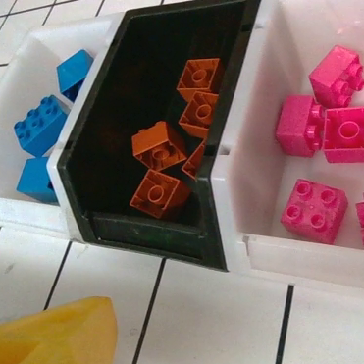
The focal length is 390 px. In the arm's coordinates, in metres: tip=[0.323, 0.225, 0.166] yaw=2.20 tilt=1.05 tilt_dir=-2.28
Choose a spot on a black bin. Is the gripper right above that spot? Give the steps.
Black bin: pixel (151, 237)
Where the gripper would land: (347, 363)
Error right in the image ~ -0.109 m
Error up in the image ~ 0.077 m
Image right, in the arm's axes = (cos(yaw), sin(yaw)) = (cos(2.20), sin(2.20)) = (-0.589, 0.808)
Image up, in the arm's axes = (-sin(yaw), cos(yaw)) = (-0.808, -0.589)
Move = error right * image right + error up * image up = -0.109 * (-0.589, 0.808) + 0.077 * (-0.808, -0.589) = (0.002, -0.133) m
New position = tip + move = (0.323, 0.225) + (0.002, -0.133) = (0.325, 0.092) m
Distance to move = sqrt(0.002**2 + (-0.133)**2) = 0.133 m
Lined up (within 0.02 m)? 0.133 >= 0.02, so no
